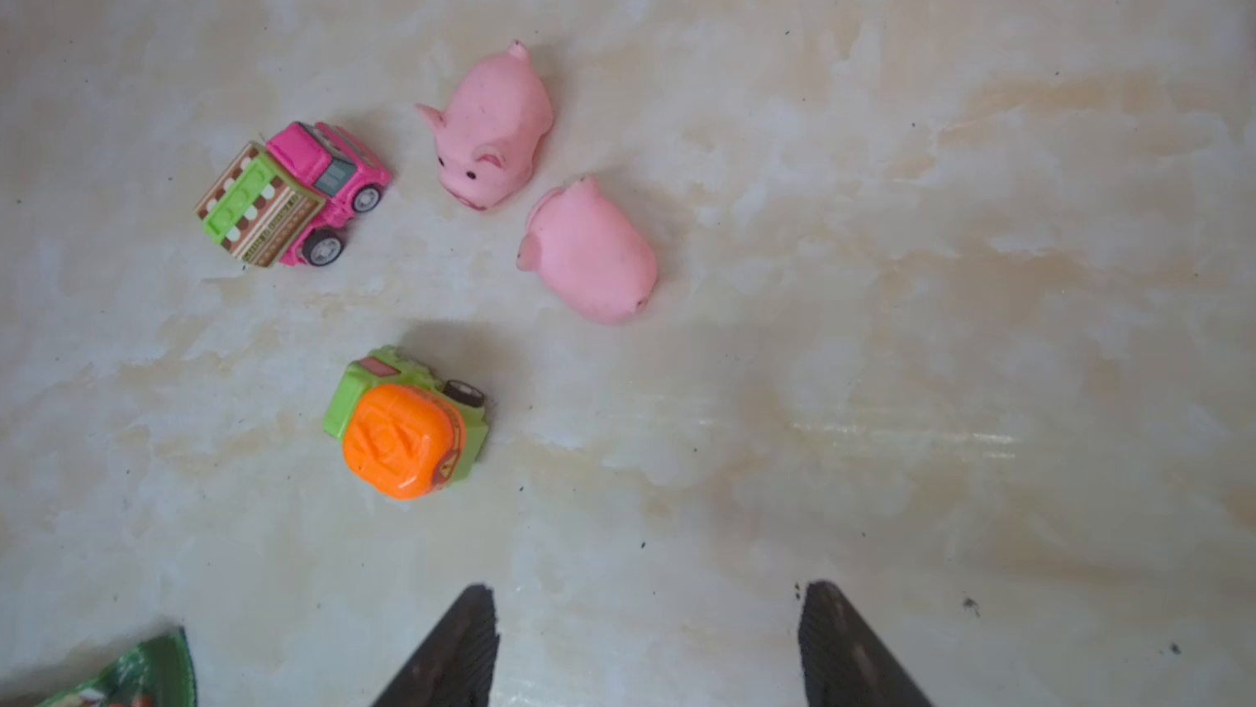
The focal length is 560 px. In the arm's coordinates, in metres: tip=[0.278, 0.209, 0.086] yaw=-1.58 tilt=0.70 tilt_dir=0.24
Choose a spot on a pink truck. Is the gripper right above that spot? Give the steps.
Pink truck: at (300, 183)
Where the gripper would land: (691, 528)
Offset right in the picture ≈ -0.120 m
Offset up in the picture ≈ 0.100 m
Picture right, in the arm's axes = (cos(yaw), sin(yaw)) = (cos(-1.58), sin(-1.58)) = (-0.009, -1.000)
Picture up, in the arm's axes = (-sin(yaw), cos(yaw)) = (1.000, -0.009)
Move = offset right · picture right + offset up · picture up = -0.120 · (-0.009, -1.000) + 0.100 · (1.000, -0.009) = (0.101, 0.119) m
Target = tip + move = (0.278, 0.209) + (0.101, 0.119) = (0.379, 0.328) m
Distance to move = √(0.101² + 0.119²) = 0.156 m
Lined up (within 0.02 m)? 0.156 ≥ 0.02, so no
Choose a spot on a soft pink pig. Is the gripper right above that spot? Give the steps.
Soft pink pig: at (586, 249)
Where the gripper would land: (691, 528)
Offset right in the picture ≈ -0.025 m
Offset up in the picture ≈ 0.075 m
Picture right, in the arm's axes = (cos(yaw), sin(yaw)) = (cos(-1.58), sin(-1.58)) = (-0.009, -1.000)
Picture up, in the arm's axes = (-sin(yaw), cos(yaw)) = (1.000, -0.009)
Move = offset right · picture right + offset up · picture up = -0.025 · (-0.009, -1.000) + 0.075 · (1.000, -0.009) = (0.075, 0.024) m
Target = tip + move = (0.278, 0.209) + (0.075, 0.024) = (0.353, 0.233) m
Distance to move = √(0.075² + 0.024²) = 0.079 m
Lined up (within 0.02 m)? 0.079 ≥ 0.02, so no
